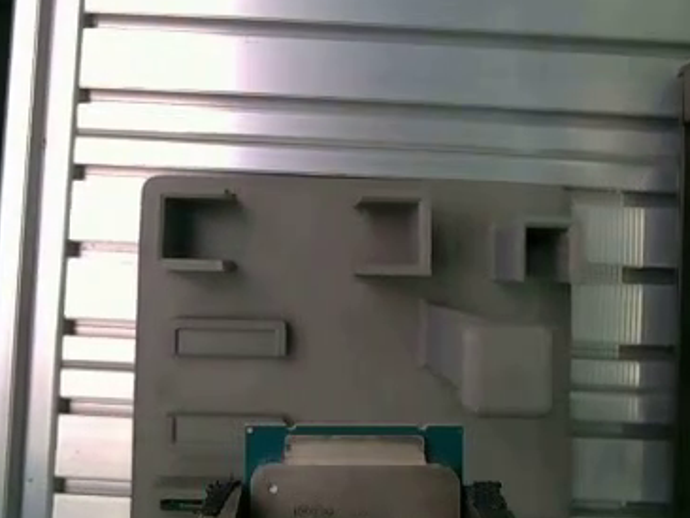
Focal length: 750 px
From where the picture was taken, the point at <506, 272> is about 0.356 metres away.
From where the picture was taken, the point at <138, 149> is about 0.379 metres away.
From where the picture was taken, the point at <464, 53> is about 0.387 metres away.
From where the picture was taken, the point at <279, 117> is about 0.383 metres away.
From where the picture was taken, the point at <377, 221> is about 0.377 metres away.
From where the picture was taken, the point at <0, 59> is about 1.182 metres away.
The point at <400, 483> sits 0.153 metres from the camera.
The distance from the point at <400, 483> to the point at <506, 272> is 0.217 metres.
